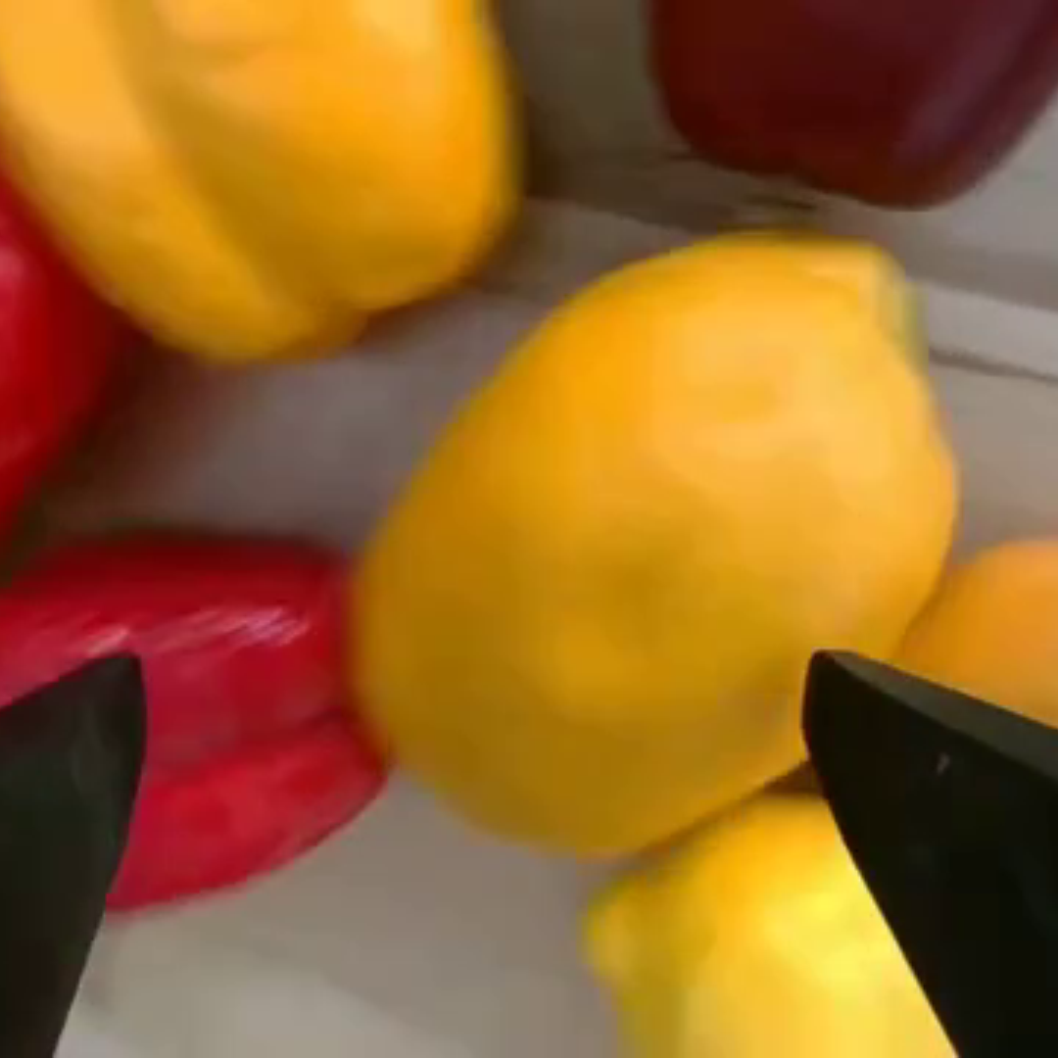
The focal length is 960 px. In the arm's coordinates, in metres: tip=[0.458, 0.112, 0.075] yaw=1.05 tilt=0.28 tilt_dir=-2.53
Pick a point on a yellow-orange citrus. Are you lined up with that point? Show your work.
Yellow-orange citrus: at (668, 542)
Going straight down, the gripper lands at: (506, 667)
Gap right in the image ~ 0.018 m
Gap up in the image ~ 0.016 m
Image right, in the arm's axes = (cos(yaw), sin(yaw)) = (cos(1.05), sin(1.05)) = (0.498, 0.867)
Image up, in the arm's axes = (-sin(yaw), cos(yaw)) = (-0.867, 0.498)
Move = gap right * image right + gap up * image up = 0.018 * (0.498, 0.867) + 0.016 * (-0.867, 0.498) = (-0.005, 0.024) m
New position = tip + move = (0.458, 0.112) + (-0.005, 0.024) = (0.453, 0.136) m
Distance to move = sqrt((-0.005)**2 + 0.024**2) = 0.025 m
Lined up (within 0.02 m)? 0.025 >= 0.02, so no
